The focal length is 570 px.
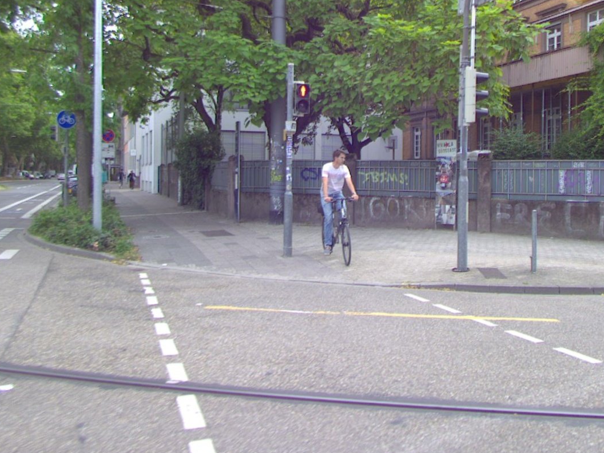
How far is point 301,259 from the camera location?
1036 cm

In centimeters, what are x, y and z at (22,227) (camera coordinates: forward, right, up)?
(1738, -836, -1)

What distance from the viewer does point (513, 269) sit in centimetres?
909

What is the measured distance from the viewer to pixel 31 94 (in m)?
14.1

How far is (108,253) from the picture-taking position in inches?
433

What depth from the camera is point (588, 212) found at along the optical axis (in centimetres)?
1321

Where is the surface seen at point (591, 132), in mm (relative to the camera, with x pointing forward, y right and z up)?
(21424, 11272, 3481)

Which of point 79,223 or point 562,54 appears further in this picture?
point 562,54

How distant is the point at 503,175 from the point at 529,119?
19.6 metres

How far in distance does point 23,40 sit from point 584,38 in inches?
887

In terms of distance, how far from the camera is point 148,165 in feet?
135

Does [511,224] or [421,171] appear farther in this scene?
[421,171]

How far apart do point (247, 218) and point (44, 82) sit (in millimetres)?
6435

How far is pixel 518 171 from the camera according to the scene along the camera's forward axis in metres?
13.3

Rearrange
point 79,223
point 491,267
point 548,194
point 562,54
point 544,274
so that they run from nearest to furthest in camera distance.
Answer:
point 544,274, point 491,267, point 548,194, point 79,223, point 562,54

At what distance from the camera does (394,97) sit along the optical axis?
12303 millimetres

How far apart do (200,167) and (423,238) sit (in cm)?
1038

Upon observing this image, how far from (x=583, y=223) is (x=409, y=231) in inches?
154

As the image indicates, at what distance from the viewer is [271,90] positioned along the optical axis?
47.2ft

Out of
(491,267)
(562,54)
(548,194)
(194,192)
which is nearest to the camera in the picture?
(491,267)

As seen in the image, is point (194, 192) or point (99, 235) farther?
point (194, 192)

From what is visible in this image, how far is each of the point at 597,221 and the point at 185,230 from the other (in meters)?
9.96

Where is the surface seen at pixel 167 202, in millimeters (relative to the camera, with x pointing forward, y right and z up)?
(27082, -6322, 1117)
